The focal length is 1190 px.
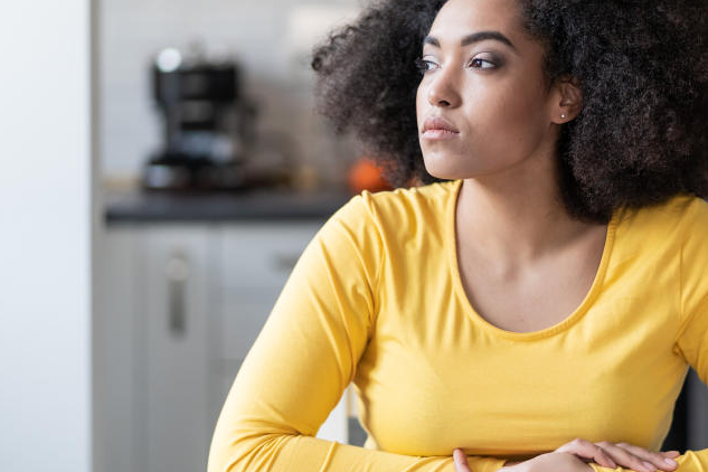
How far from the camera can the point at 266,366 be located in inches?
53.3

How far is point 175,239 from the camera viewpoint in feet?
9.30

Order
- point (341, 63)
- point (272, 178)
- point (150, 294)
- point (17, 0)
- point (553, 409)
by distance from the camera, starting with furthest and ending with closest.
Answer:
1. point (272, 178)
2. point (150, 294)
3. point (17, 0)
4. point (341, 63)
5. point (553, 409)

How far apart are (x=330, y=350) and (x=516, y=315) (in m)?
0.22

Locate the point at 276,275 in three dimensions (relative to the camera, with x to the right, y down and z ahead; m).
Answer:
(-0.19, 0.10, 2.86)

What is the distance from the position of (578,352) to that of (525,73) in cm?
33

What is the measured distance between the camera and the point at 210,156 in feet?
10.6

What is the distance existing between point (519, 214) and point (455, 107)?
18 cm

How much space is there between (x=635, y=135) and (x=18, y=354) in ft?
4.52

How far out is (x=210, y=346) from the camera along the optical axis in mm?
2880

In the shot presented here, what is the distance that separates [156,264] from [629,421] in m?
1.67

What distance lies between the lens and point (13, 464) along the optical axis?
2.34 m

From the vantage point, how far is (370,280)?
1.42 meters

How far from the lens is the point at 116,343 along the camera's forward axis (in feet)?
9.33

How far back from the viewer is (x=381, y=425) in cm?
141

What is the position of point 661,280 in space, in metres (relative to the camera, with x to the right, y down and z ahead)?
(0.37, 0.05, 1.40)

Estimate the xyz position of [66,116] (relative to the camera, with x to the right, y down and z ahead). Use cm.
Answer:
(-54, -23, 226)

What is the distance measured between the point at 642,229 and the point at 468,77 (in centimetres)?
29

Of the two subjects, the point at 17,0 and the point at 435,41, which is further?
the point at 17,0

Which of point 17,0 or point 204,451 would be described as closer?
point 17,0

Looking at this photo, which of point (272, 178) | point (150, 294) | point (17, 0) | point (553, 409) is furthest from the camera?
point (272, 178)

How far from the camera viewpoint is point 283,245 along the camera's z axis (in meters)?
2.86

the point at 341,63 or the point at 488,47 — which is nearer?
the point at 488,47
